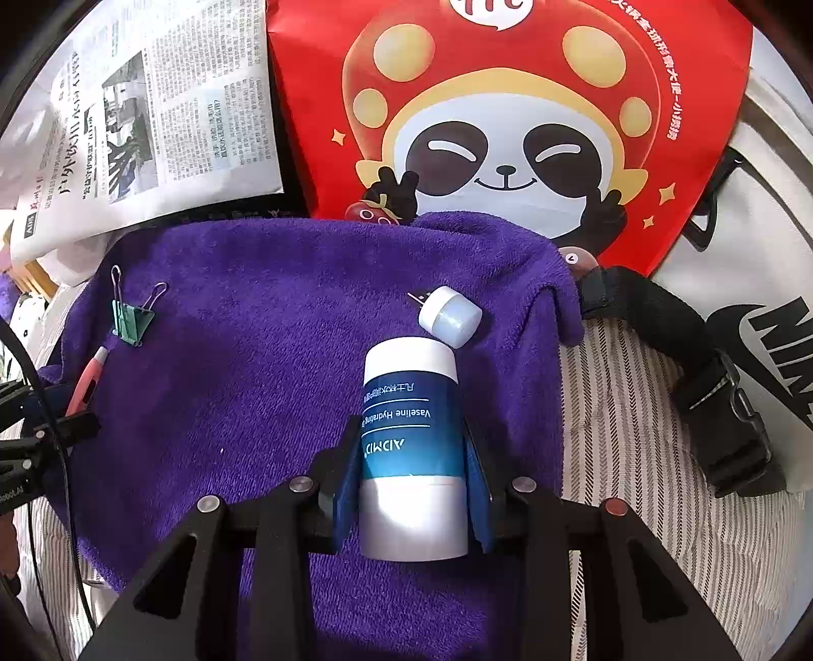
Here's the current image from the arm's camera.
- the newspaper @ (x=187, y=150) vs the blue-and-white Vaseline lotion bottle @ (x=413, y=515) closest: the blue-and-white Vaseline lotion bottle
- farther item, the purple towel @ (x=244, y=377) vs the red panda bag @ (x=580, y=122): the purple towel
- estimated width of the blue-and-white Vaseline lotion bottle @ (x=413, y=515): 3.3 cm
